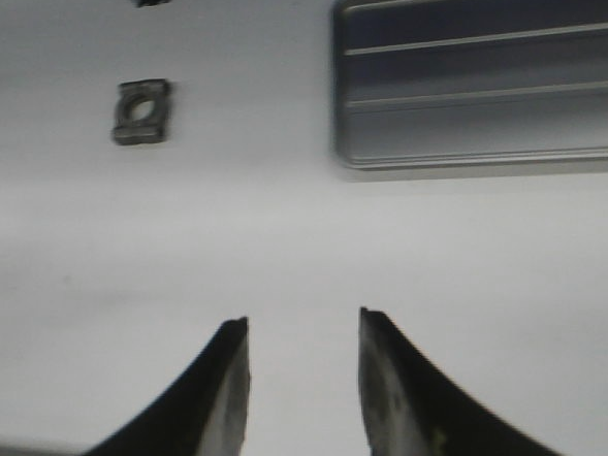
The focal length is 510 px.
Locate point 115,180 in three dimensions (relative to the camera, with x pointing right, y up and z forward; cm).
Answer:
(-14.3, 3.6, 38.2)

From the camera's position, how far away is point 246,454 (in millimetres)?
296

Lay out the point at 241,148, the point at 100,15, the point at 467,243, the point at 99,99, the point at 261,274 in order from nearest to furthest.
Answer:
1. the point at 467,243
2. the point at 261,274
3. the point at 241,148
4. the point at 99,99
5. the point at 100,15

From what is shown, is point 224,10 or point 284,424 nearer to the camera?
point 284,424

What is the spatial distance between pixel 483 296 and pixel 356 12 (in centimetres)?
22.8

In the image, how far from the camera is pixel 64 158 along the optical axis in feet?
1.31

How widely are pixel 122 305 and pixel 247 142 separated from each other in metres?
0.14

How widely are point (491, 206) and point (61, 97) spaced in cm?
35.0

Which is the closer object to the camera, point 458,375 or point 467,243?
point 458,375

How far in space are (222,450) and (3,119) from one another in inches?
17.30

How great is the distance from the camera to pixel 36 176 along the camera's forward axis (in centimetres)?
39.9

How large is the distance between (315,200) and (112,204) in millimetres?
154

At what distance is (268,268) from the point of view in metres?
0.33

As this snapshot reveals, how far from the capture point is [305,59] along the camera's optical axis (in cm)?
38.2

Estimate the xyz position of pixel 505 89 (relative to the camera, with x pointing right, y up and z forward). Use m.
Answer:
(0.132, 0.091, 0.336)

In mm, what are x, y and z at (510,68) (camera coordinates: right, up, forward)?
(137, 106, 340)

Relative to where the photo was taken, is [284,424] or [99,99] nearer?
[284,424]

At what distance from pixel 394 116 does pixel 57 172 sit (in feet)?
0.86

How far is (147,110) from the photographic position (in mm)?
396

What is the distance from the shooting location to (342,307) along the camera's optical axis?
0.31 meters

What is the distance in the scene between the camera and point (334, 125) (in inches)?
13.92

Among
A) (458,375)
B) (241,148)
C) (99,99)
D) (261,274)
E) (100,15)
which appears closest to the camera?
(458,375)

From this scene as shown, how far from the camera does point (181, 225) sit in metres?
0.36
